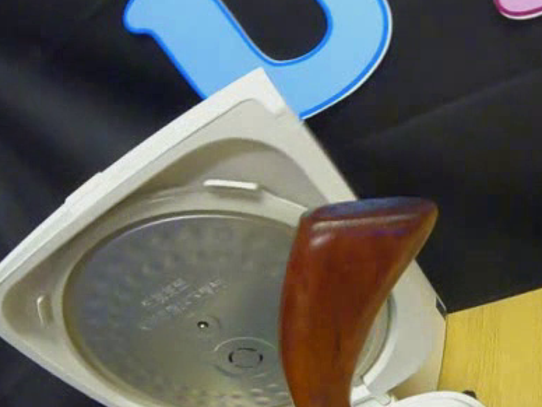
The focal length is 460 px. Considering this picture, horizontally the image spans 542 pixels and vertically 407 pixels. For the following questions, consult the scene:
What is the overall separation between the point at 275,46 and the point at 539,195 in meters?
0.396

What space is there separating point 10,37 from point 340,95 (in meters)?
0.556

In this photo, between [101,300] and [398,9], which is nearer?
[101,300]

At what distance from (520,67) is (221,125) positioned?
1.385 ft

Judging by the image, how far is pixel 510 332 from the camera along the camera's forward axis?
0.433 m

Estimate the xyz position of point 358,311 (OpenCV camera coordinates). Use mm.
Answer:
(19, 27, 95)

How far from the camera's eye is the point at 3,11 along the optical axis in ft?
1.924

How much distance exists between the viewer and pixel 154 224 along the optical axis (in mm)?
197

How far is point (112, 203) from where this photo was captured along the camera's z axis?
18.4 cm

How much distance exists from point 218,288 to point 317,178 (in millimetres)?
87

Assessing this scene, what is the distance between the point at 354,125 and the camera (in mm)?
537

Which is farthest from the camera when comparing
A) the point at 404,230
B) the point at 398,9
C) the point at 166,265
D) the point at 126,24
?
the point at 126,24

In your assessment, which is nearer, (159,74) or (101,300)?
(101,300)

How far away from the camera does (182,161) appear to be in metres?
0.180

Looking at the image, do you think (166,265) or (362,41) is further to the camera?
(362,41)

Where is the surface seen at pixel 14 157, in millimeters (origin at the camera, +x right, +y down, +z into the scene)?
(-444, -91, 671)

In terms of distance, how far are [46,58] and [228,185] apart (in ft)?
1.946

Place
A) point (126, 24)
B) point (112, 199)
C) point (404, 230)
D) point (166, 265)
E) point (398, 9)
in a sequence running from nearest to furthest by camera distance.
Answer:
point (404, 230), point (112, 199), point (166, 265), point (398, 9), point (126, 24)

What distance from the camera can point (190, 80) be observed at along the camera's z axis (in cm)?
56.2

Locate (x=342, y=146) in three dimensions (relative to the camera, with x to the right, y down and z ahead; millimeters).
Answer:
(90, -82, 553)

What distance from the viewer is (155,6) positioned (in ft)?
1.737

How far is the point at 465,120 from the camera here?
0.485 m

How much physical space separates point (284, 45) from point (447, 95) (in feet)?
0.680
